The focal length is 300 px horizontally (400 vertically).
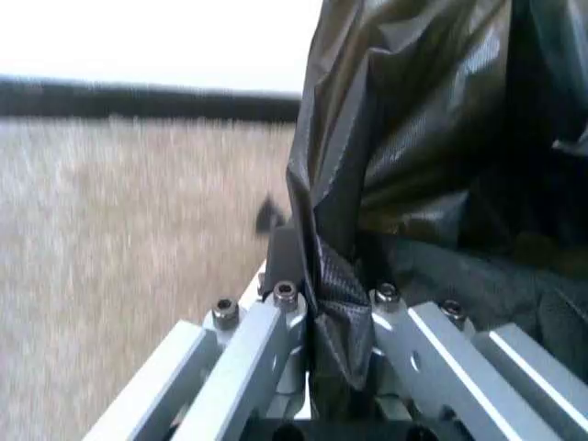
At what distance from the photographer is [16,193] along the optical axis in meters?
0.366

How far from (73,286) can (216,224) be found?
0.175 meters

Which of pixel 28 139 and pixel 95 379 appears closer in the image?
pixel 95 379

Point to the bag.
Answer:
(414, 156)

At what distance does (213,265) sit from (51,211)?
20.6cm

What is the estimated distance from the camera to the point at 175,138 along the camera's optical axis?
44.7cm

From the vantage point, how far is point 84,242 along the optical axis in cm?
36.4

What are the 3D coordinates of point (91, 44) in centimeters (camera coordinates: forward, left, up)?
(36.0, 24.8, 16.5)

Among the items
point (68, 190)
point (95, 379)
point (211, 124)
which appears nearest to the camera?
point (95, 379)

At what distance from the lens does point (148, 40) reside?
37.0 centimetres

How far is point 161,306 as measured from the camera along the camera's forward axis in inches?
14.10

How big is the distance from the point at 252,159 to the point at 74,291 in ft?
0.867

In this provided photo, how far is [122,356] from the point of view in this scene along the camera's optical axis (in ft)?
1.076

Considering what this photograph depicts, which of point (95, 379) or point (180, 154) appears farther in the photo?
point (180, 154)

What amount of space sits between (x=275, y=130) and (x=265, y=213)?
120 mm

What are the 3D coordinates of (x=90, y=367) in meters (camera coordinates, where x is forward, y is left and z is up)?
(0.317, 0.219, -0.117)

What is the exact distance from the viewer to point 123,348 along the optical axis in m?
0.331

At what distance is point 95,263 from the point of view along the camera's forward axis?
1.174 ft
